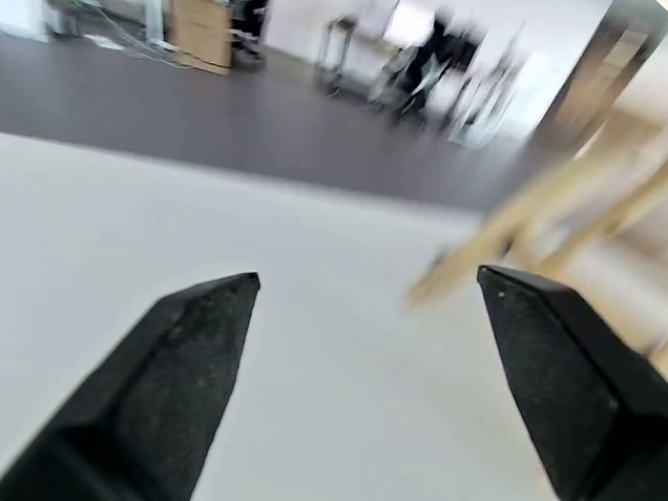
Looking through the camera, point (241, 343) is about 9.0 centimeters away.
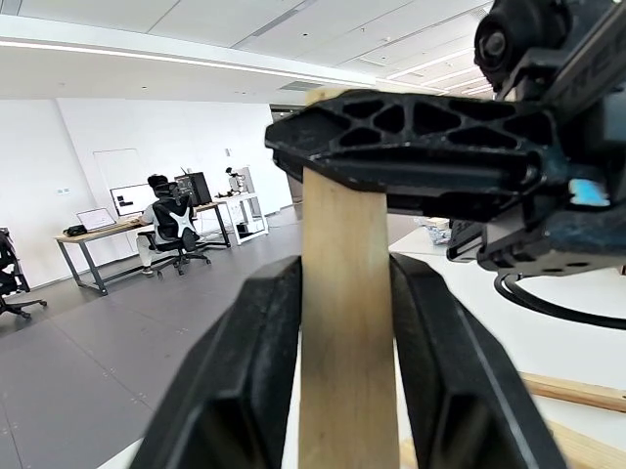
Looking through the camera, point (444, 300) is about 6.7 centimeters away.
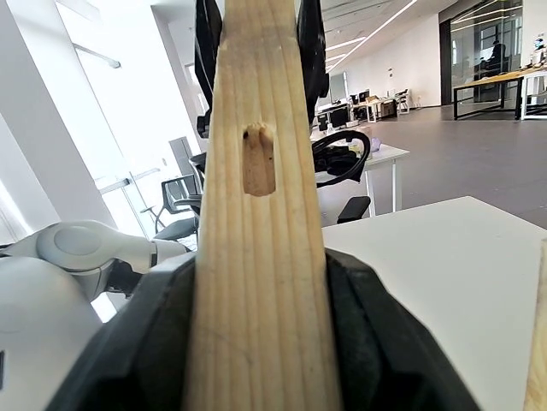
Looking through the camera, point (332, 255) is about 8.1 centimeters away.
